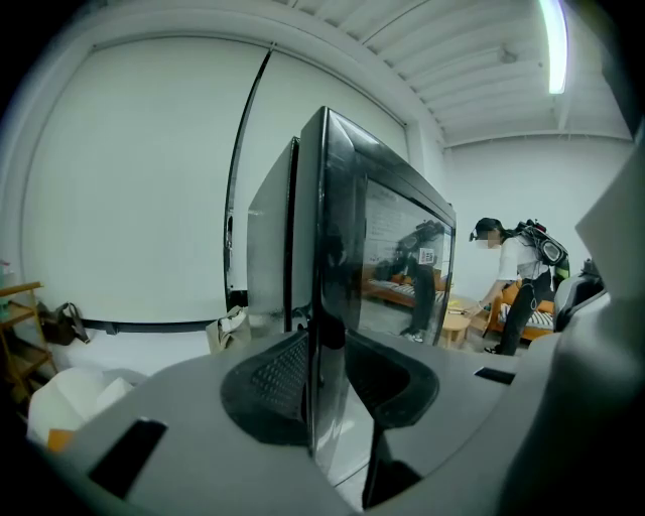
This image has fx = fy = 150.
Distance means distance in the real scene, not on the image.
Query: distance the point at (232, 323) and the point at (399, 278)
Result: Estimated: 31.6 inches.
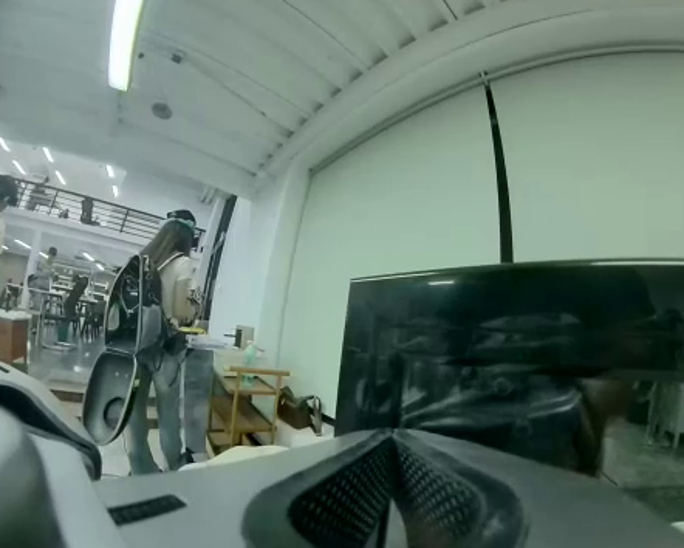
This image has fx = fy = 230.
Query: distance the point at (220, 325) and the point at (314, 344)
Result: Estimated: 75.4 inches.
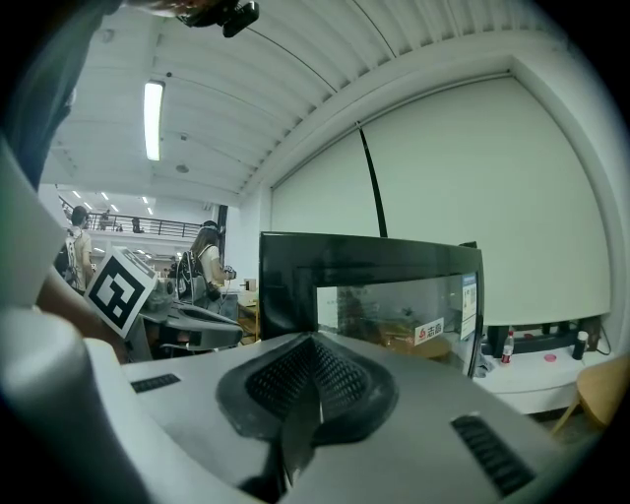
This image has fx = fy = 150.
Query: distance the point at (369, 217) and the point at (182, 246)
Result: Estimated: 306.9 inches.
